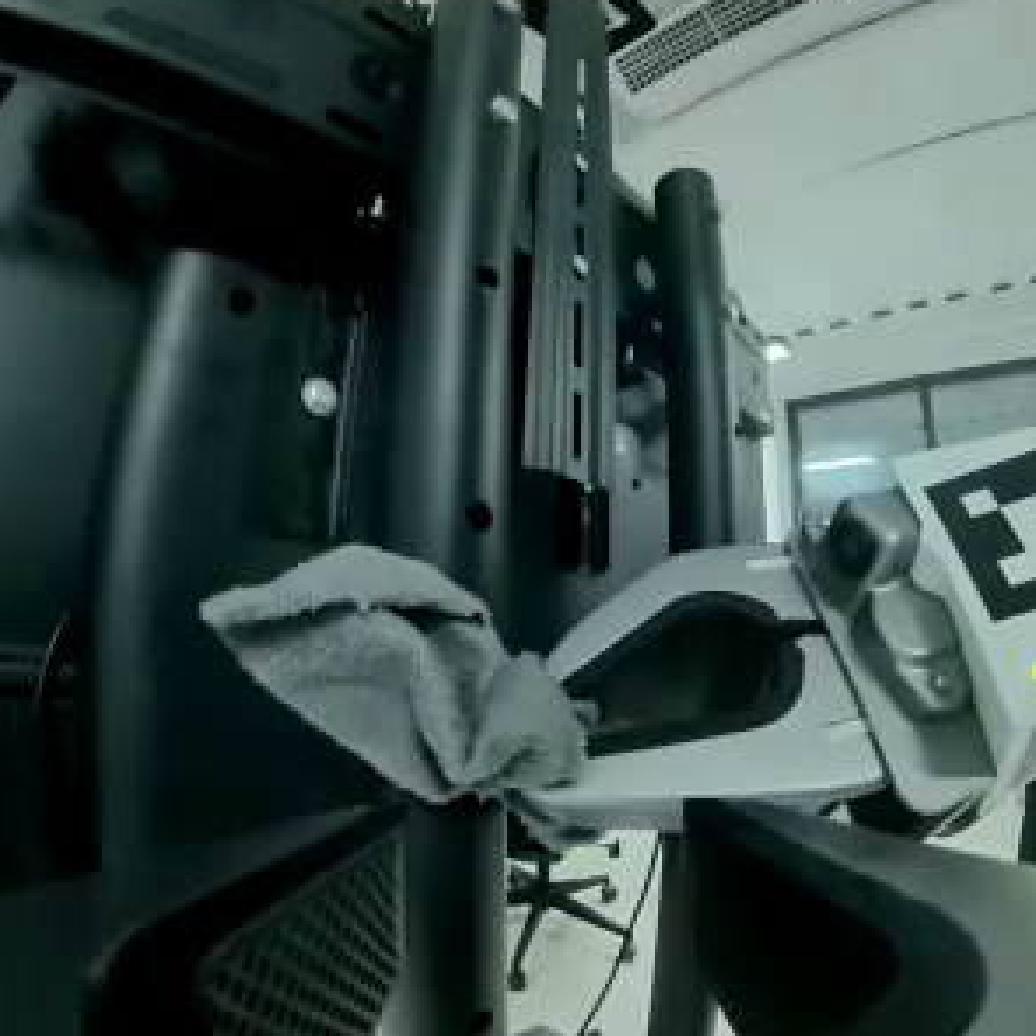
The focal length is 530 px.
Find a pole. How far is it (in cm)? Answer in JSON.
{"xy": [453, 302], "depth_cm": 17.8}
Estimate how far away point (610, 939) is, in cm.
159.5
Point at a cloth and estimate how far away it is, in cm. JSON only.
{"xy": [393, 659], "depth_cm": 11.8}
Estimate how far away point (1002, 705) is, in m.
0.10
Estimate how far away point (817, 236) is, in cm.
224.3
